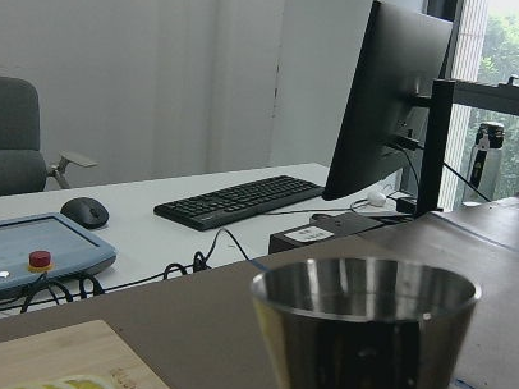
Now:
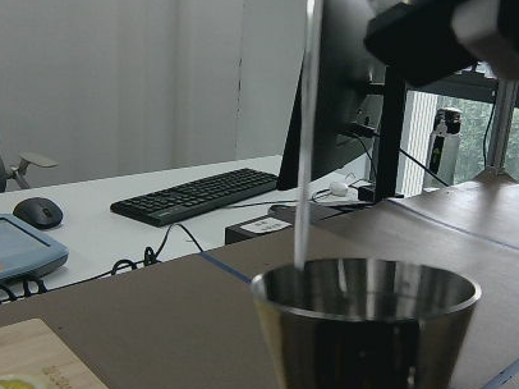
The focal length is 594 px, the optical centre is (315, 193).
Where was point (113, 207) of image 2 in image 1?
[156, 210]
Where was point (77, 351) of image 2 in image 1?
[139, 353]
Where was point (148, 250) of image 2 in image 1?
[198, 254]
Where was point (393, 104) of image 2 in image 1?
[440, 117]
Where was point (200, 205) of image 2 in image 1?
[241, 210]
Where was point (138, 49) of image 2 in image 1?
[177, 53]
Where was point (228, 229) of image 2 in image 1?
[272, 237]
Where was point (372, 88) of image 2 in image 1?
[418, 101]
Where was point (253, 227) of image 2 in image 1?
[297, 235]
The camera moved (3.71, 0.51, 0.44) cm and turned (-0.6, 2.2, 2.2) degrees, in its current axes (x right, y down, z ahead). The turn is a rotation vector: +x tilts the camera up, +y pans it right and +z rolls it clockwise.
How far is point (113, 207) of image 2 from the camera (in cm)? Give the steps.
Same point in image 1: (156, 210)
Lens distortion: small
With the camera's turn undone = (156, 210) rotated by (0.6, -2.2, -2.2) degrees = (132, 211)
Disparity in x = 132 - 113 = 19 px
Pixels from centre = 132 - 315 = -183 px
Depth = (focal length * move right - pixels from centre * move ahead) / disparity = (594 * 3.71 - (-183) * 0.44) / 19 = (2203.74 - (-80.52)) / 19 = 2284.26 / 19 = 120.2 cm
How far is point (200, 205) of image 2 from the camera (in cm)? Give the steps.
Same point in image 1: (241, 210)
Lens distortion: small
With the camera's turn undone = (241, 210) rotated by (0.6, -2.2, -2.2) degrees = (218, 207)
Disparity in x = 218 - 200 = 18 px
Pixels from centre = 218 - 315 = -97 px
Depth = (focal length * move right - pixels from centre * move ahead) / disparity = (594 * 3.71 - (-97) * 0.44) / 18 = (2203.74 - (-42.68)) / 18 = 2246.42 / 18 = 124.8 cm
